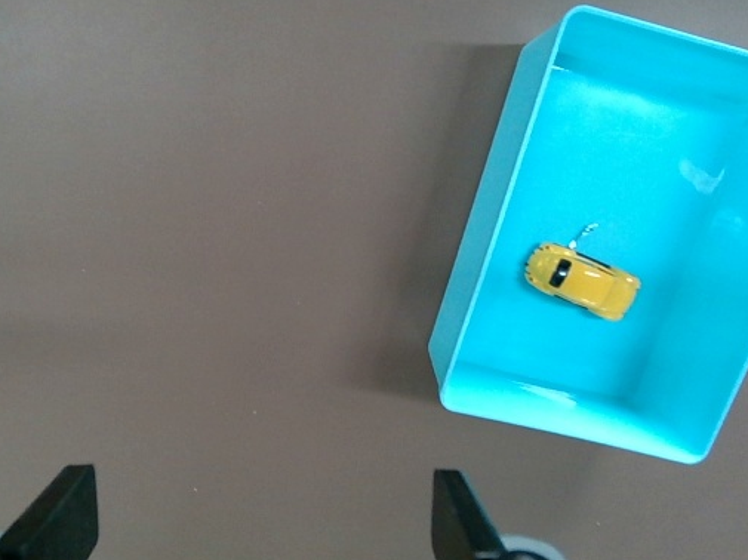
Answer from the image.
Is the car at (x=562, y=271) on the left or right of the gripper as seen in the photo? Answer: right
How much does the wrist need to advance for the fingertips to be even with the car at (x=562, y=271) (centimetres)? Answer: 35.5
